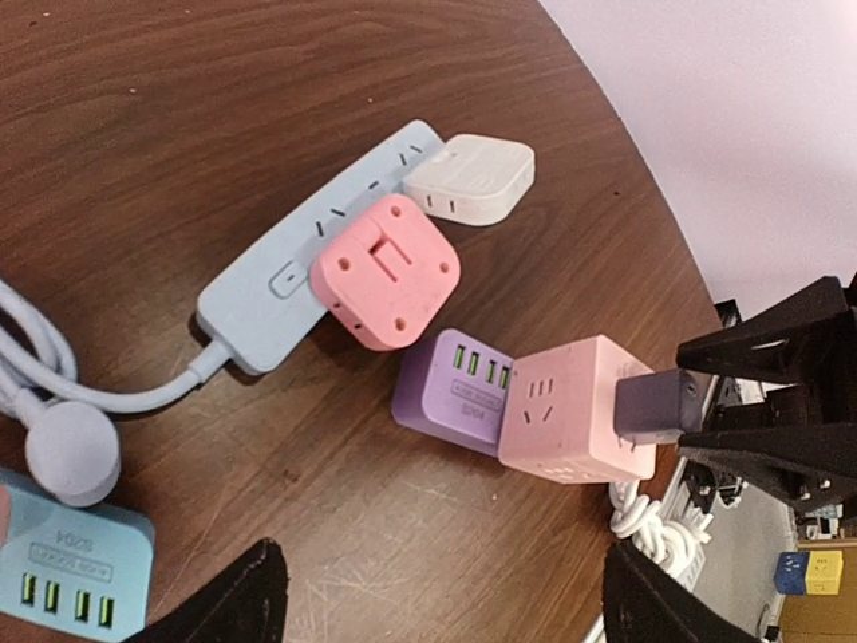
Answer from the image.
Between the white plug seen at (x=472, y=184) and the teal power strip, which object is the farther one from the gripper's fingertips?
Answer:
the white plug
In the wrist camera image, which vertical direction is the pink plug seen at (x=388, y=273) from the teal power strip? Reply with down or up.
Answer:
up
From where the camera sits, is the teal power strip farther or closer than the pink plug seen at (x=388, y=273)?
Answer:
closer
